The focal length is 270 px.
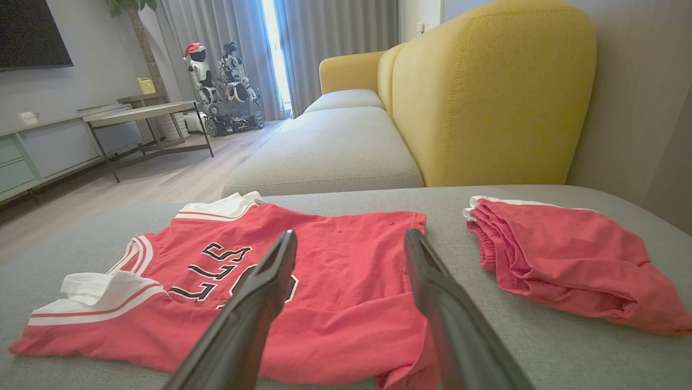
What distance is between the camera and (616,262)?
0.218 metres

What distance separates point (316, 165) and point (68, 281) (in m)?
0.542

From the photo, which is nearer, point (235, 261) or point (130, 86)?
point (235, 261)

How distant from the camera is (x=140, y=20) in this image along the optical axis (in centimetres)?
271.2

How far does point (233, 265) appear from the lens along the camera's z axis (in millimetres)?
323

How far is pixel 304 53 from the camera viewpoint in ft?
11.205

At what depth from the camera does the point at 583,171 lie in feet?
1.877

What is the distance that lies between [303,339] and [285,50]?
3961 mm

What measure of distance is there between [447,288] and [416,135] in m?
0.805

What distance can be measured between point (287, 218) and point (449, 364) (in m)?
0.322

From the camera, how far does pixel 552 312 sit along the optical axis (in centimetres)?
23.3

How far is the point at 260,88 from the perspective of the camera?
11.836 feet

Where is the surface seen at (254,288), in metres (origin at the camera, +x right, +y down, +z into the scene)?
(-0.028, 0.022, 0.080)

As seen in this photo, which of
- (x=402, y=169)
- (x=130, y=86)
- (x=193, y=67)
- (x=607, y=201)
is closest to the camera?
(x=607, y=201)

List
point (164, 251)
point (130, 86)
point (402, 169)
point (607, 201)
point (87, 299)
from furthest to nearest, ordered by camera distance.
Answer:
point (130, 86), point (402, 169), point (607, 201), point (164, 251), point (87, 299)

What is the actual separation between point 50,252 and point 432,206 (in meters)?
0.639

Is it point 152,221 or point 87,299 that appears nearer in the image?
point 87,299

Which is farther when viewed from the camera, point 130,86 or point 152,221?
point 130,86

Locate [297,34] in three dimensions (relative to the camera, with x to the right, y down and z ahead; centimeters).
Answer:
(-62.4, -228.3, 331.5)

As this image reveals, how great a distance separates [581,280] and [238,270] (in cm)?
33.8

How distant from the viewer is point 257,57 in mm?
3437

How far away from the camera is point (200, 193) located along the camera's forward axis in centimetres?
162.7

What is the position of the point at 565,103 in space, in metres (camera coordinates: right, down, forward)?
(0.441, -0.227, 0.521)
